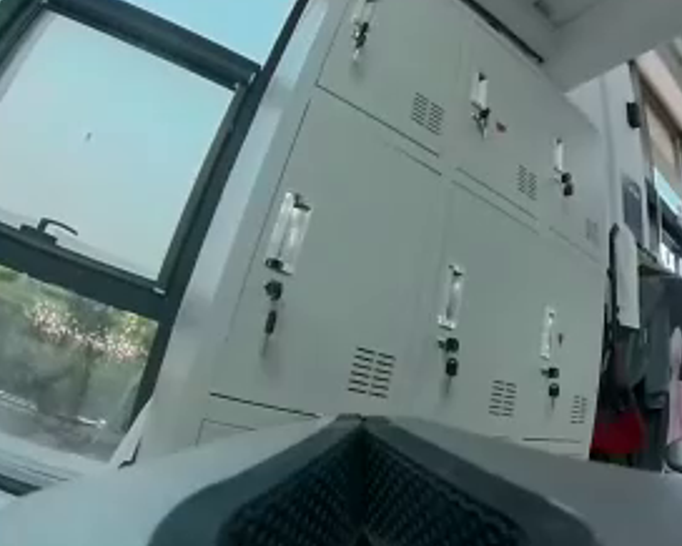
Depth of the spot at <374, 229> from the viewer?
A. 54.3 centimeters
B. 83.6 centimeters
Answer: A
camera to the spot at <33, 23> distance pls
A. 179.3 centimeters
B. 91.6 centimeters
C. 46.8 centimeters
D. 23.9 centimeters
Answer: B
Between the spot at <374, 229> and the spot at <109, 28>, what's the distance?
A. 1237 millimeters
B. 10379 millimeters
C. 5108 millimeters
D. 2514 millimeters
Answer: A
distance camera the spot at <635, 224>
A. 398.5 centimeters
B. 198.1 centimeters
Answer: B
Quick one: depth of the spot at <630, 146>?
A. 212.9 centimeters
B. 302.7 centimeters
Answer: A
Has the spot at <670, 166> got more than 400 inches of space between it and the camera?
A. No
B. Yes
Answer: A
